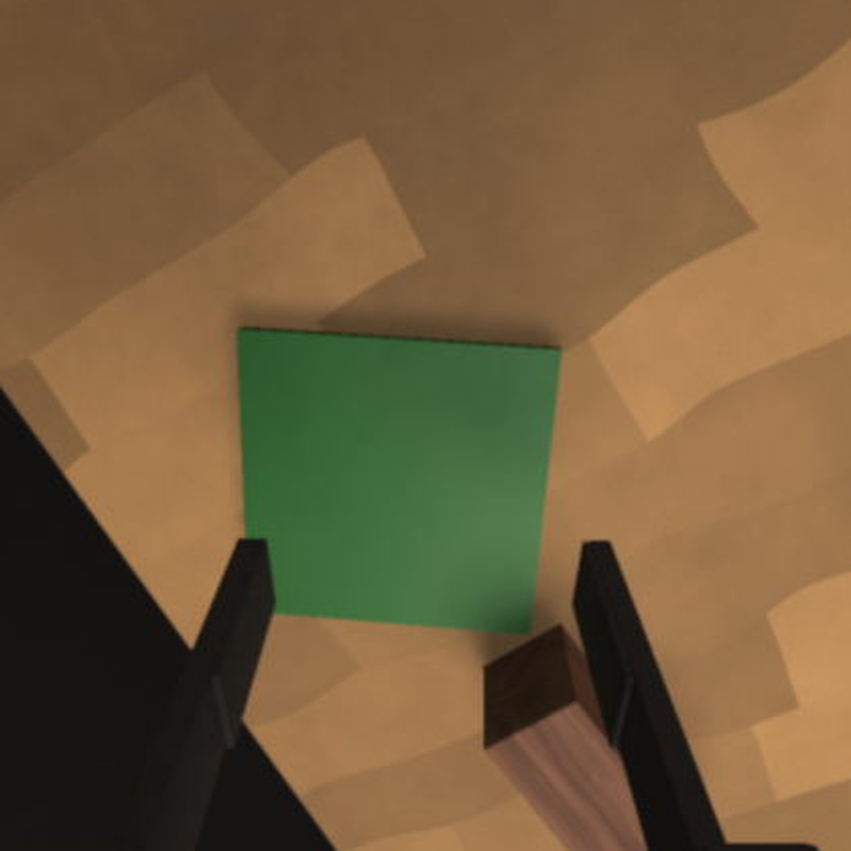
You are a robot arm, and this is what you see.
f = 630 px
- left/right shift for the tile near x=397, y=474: left: 0.3 inches
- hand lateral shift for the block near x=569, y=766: right: 1.6 inches
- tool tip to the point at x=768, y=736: 5.7 inches
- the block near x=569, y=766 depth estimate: 6.9 inches
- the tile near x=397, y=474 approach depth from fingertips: 1.6 inches
